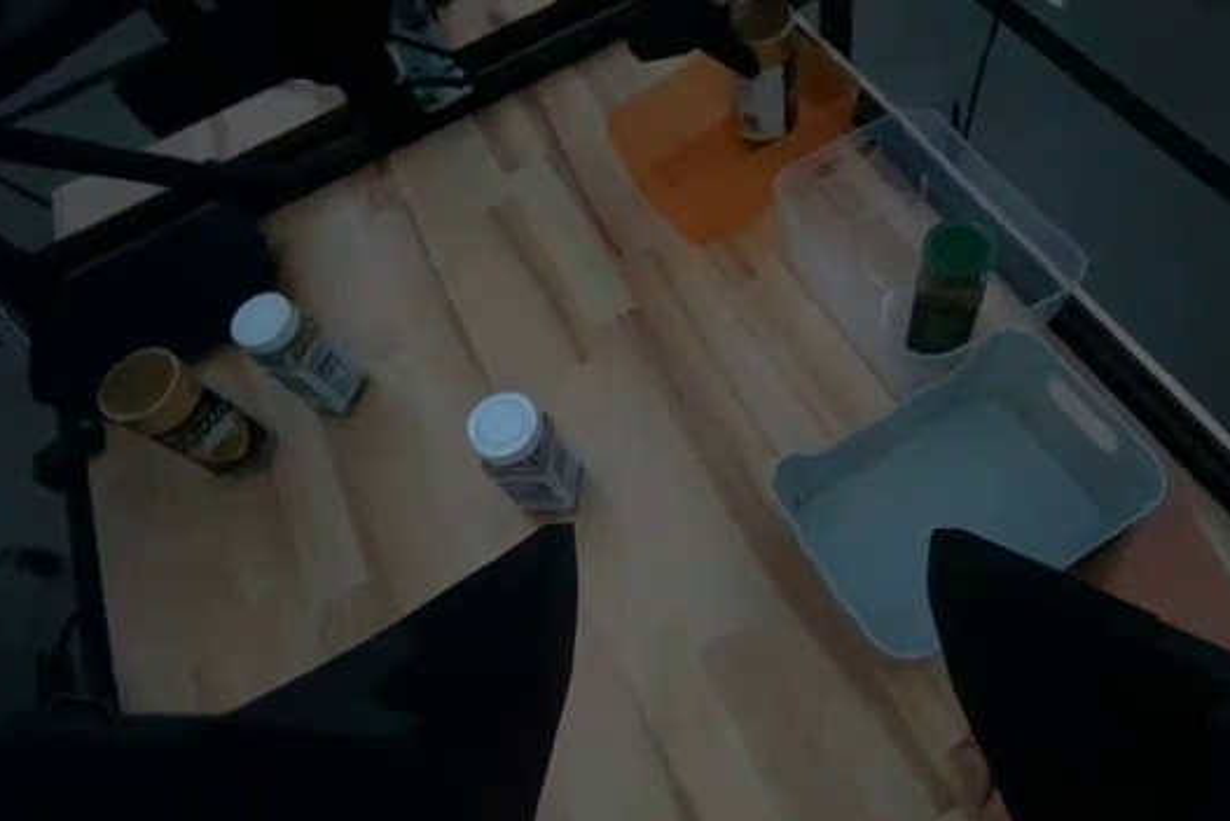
Measured from the camera, the orange bin near (705, 176) is 67.5 cm away.
The green-lidded jar near (959, 256) is approximately 4.1 cm in width.
The direct distance between the green-lidded jar near (959, 256) and the orange bin near (705, 176) works out to 28.0 cm.
